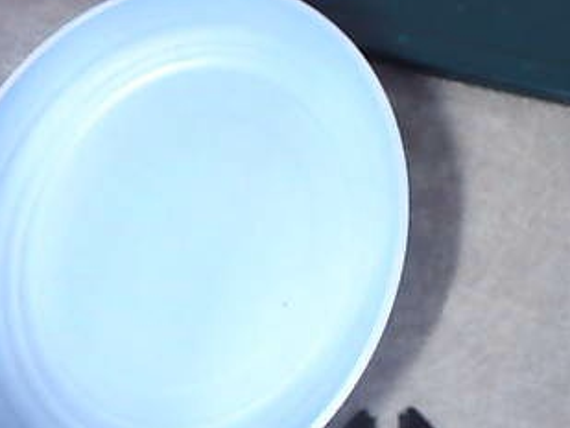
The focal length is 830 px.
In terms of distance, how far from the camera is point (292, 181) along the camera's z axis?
1.033 ft

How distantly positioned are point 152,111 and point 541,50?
161mm

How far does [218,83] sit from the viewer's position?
34.2 centimetres

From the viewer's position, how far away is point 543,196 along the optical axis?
27.0 centimetres

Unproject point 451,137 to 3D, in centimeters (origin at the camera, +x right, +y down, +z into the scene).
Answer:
(5.9, -2.7, 29.1)

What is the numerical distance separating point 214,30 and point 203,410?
0.483ft

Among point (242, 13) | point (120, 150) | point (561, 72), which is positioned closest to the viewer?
point (561, 72)

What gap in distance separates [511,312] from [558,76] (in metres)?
0.081

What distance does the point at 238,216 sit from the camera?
1.054 feet

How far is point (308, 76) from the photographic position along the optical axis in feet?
1.034

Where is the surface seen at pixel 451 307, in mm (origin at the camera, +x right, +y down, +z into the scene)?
(56, 31, 275)

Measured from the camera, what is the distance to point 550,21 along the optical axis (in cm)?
28.0

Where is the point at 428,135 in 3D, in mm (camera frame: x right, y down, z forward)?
(51, -28, 295)

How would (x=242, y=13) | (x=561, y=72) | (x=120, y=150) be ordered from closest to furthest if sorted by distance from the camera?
(x=561, y=72) < (x=242, y=13) < (x=120, y=150)

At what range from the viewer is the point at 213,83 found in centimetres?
34.4

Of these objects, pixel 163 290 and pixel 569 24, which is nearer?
pixel 569 24

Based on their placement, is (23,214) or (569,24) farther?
(23,214)

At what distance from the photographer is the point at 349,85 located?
11.67 inches

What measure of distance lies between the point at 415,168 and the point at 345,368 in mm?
76

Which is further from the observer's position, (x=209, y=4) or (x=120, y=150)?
(x=120, y=150)

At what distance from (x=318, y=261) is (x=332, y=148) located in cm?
4.3

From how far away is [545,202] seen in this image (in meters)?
0.269

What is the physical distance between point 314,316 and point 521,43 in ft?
0.395
